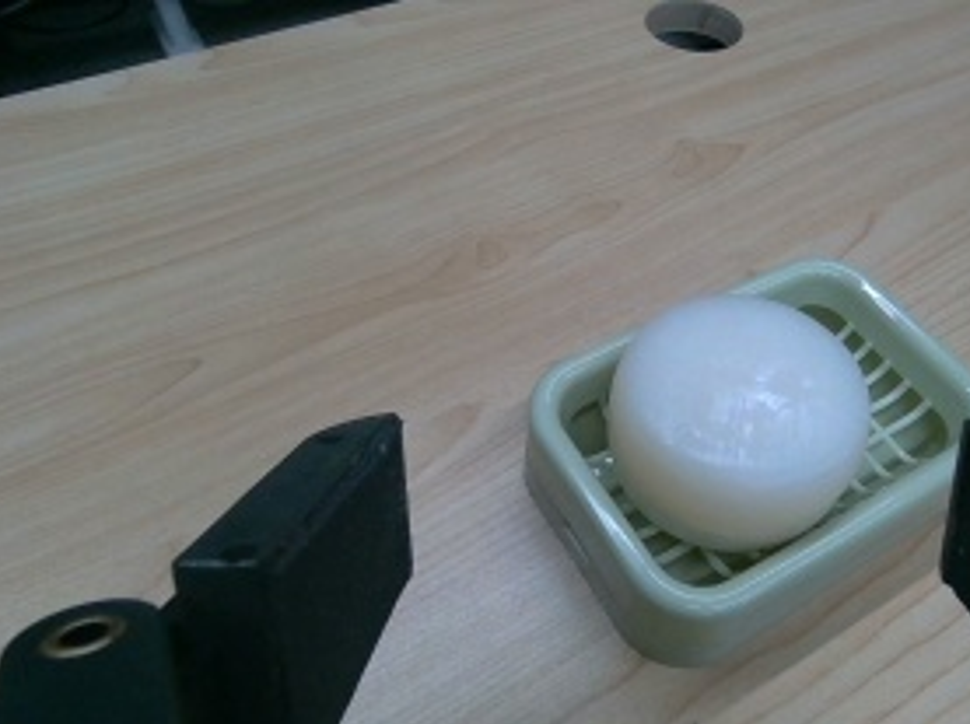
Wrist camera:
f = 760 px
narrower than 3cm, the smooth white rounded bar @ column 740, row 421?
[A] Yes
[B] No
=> [B] No
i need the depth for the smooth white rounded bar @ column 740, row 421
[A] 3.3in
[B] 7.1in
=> [B] 7.1in
